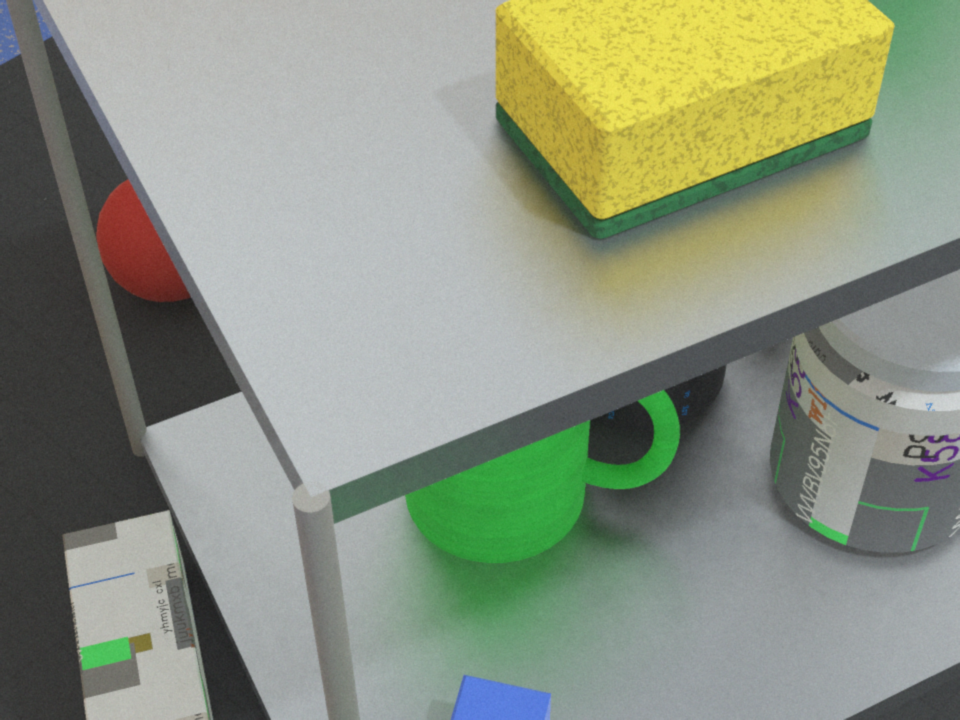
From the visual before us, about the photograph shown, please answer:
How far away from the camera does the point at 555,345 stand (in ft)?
1.253

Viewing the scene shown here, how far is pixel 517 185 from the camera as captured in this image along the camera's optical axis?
42.0cm

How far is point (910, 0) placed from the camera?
472 mm

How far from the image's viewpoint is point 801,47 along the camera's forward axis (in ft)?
1.297

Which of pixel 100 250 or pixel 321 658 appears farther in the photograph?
pixel 100 250

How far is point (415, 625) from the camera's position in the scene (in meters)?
0.639

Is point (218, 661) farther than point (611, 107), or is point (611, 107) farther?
point (218, 661)

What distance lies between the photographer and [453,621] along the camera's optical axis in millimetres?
640

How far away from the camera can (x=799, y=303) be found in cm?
39.1

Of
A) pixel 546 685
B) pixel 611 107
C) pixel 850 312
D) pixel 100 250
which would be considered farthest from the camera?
pixel 100 250

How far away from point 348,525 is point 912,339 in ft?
0.805

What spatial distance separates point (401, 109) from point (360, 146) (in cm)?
1.9

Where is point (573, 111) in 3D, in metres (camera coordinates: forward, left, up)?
(0.388, -0.023, 0.061)

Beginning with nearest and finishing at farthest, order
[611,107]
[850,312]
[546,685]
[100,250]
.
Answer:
[611,107] < [850,312] < [546,685] < [100,250]

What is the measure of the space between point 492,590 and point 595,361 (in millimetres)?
288

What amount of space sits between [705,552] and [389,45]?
11.45 inches

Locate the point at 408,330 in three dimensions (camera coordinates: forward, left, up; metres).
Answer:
(0.386, 0.017, 0.007)

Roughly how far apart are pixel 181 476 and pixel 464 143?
1.011ft

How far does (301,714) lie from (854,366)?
25.0cm

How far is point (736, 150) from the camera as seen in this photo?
406mm

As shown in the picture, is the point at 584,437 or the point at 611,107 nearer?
the point at 611,107

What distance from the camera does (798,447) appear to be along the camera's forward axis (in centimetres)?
64.2

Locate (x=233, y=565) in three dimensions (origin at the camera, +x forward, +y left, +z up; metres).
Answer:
(0.659, 0.103, -0.085)
